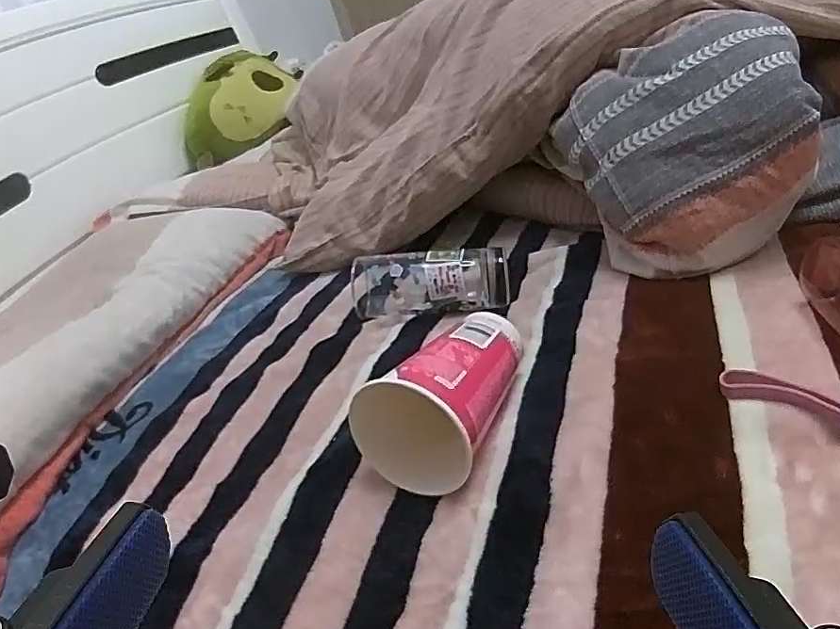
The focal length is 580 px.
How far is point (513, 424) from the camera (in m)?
0.384
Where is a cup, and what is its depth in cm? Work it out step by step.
Pixel: (418, 426)
Edges: (413, 355), (475, 449)
Apparent span = √((475 − 413)² + (449 − 355)²) = 113 px
Physical span ≈ 6.9 cm
Depth = focal length × physical span / apparent span = 580 × 6.9 / 113 = 35.4 cm
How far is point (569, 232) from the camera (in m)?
0.644
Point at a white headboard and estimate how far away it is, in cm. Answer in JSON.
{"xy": [73, 120], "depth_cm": 95.6}
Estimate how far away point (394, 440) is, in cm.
35.2
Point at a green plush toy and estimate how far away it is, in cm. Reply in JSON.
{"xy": [240, 103], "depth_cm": 120.7}
